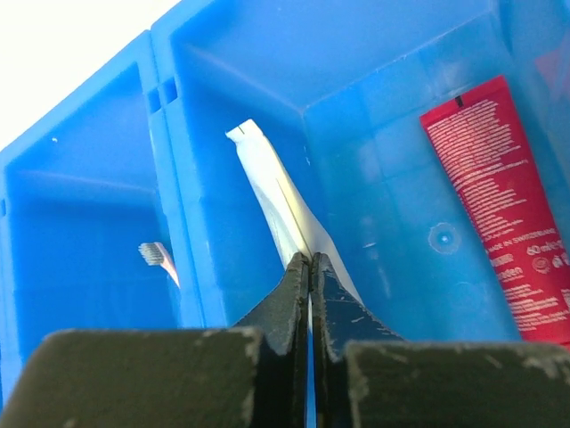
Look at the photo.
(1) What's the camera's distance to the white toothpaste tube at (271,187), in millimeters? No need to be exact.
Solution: 151 mm
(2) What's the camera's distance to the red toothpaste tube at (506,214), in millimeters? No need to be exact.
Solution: 170 mm
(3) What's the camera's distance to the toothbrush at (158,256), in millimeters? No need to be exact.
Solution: 303 mm
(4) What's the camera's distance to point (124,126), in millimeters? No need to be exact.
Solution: 232 mm
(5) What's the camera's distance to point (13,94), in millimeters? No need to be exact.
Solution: 402 mm
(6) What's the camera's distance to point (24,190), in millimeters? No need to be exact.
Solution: 254 mm
